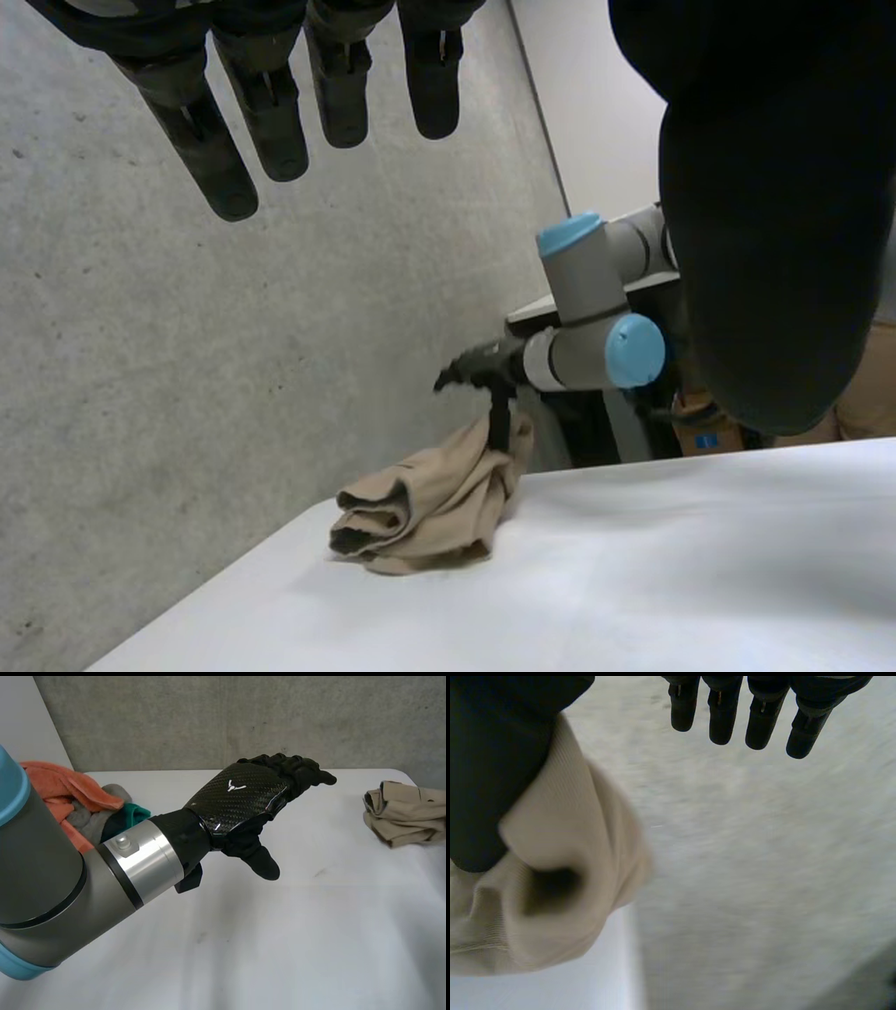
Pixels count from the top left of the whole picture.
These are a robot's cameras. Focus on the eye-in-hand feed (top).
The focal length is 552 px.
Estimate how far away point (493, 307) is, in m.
1.75
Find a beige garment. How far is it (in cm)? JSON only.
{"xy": [435, 503], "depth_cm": 61.7}
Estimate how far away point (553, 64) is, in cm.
257.0
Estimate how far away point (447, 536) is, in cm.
60.0
